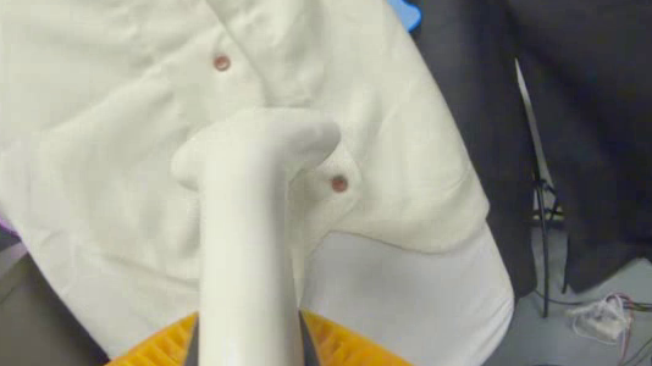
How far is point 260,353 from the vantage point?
10.3cm

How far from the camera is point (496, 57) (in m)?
0.815

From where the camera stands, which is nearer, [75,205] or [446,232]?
[75,205]

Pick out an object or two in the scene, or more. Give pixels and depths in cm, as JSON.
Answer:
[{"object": "garment steamer", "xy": [250, 278], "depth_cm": 12.3}, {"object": "cream button-up collared shirt", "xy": [148, 57], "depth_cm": 28.2}]

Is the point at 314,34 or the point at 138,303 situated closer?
the point at 138,303

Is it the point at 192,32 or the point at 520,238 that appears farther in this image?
the point at 520,238

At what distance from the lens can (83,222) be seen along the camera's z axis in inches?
10.47

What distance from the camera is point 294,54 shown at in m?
0.323

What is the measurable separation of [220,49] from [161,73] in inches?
2.11

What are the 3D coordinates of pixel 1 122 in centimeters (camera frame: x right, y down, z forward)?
(-26.2, -5.2, 24.5)

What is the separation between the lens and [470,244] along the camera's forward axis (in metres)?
0.379

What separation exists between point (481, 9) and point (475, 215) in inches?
26.22

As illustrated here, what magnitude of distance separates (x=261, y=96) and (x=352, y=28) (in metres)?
0.115

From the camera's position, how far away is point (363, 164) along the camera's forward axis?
34.2 centimetres

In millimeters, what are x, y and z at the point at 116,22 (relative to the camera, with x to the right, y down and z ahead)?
(-169, -152, 272)

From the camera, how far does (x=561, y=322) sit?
1.088 metres

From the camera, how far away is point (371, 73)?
34.2 cm

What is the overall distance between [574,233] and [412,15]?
2.743ft
